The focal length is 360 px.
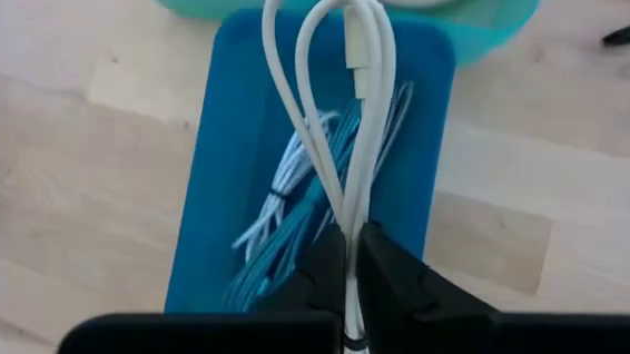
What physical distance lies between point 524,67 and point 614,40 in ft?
0.160

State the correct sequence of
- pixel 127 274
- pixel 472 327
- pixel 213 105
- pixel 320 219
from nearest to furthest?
1. pixel 472 327
2. pixel 213 105
3. pixel 320 219
4. pixel 127 274

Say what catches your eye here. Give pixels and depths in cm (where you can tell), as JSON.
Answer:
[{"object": "deep blue plastic bin", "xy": [224, 163], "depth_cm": 22.1}, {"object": "looped white USB cable", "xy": [365, 119]}]

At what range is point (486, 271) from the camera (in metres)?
0.228

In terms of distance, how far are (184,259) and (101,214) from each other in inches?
5.01

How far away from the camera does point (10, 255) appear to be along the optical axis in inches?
11.43

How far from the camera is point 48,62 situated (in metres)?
0.291

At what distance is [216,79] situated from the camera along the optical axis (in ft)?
0.645

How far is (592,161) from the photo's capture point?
220 mm

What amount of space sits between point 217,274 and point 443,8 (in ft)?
0.743

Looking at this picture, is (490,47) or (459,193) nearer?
(490,47)

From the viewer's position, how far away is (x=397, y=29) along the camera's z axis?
7.35 inches

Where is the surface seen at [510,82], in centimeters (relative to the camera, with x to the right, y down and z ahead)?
(12.4, -6.0, 23.0)

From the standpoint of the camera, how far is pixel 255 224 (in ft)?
0.777

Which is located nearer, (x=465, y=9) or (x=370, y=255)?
(x=370, y=255)

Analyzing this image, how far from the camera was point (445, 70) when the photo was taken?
0.186 metres

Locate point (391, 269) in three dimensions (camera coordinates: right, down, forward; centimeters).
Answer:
(1.5, 1.9, 7.4)

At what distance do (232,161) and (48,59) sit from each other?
19.8cm
